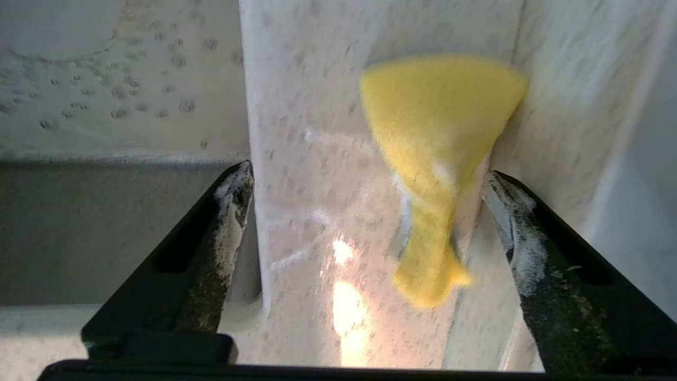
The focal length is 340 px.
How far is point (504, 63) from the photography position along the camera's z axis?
12.6 cm

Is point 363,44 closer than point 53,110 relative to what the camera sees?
Yes

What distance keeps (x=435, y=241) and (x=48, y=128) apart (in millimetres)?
336

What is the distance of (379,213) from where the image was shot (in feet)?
0.490

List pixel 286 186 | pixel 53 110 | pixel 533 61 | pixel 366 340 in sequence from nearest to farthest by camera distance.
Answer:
pixel 533 61 < pixel 286 186 < pixel 366 340 < pixel 53 110

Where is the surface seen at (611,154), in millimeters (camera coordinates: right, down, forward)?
(80, -11, 98)

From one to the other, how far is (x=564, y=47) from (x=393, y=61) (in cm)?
5.4

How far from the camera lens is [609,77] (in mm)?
92

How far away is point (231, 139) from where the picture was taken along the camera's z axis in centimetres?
32.1

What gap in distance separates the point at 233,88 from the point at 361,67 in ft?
0.690

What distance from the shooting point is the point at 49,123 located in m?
0.291

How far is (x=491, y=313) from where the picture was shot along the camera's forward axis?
0.466ft

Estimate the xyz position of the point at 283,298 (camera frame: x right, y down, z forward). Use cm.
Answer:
(-2.7, 5.2, 16.4)

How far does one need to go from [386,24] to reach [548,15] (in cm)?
5.2

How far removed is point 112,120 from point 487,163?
306 mm

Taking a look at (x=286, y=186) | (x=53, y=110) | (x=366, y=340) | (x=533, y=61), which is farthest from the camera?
(x=53, y=110)

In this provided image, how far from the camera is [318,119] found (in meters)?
0.131

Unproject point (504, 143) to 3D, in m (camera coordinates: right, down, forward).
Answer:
(0.064, -0.018, 0.131)

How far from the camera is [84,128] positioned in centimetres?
29.7

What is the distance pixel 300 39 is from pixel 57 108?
28.0cm

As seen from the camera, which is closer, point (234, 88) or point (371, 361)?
point (371, 361)

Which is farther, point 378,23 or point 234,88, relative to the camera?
point 234,88

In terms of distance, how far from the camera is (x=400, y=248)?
158 mm
